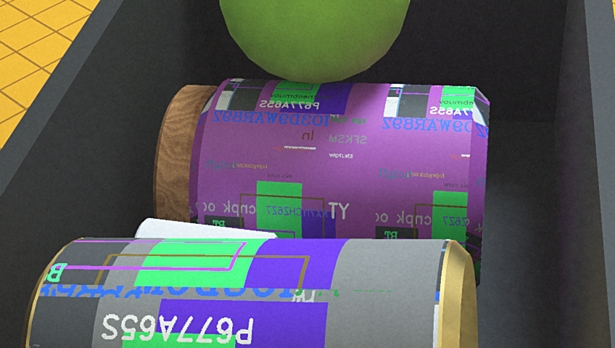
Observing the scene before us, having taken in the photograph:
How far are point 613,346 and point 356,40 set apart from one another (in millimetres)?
163

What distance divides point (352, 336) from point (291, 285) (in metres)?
0.02

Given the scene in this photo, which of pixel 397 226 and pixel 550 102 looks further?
pixel 550 102

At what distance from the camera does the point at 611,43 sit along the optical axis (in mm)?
333

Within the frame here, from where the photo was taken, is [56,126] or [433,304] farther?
[56,126]

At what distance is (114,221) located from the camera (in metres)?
0.39

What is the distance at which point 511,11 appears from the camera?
1.486ft

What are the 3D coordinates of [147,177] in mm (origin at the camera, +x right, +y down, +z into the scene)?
(-71, 2, 423)

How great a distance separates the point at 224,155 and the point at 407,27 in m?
0.15

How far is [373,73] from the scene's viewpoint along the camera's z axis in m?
0.49

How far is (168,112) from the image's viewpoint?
1.258ft

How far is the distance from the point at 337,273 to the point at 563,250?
0.562ft

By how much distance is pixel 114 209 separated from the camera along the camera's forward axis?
0.39 m

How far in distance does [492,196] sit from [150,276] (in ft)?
0.75

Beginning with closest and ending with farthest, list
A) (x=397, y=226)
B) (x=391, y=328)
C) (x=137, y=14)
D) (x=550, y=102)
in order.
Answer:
(x=391, y=328) < (x=397, y=226) < (x=137, y=14) < (x=550, y=102)

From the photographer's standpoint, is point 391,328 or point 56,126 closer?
point 391,328

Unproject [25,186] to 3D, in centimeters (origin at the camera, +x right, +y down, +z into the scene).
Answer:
(-9.2, 0.4, 31.2)

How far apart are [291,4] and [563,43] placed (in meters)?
0.17

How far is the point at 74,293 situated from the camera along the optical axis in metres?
0.27

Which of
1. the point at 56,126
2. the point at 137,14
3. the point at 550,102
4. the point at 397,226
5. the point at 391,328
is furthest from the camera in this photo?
the point at 550,102

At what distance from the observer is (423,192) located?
35.1 centimetres

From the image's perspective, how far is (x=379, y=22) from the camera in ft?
1.17

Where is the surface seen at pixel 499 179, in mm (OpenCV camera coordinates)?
(92, 3, 460)
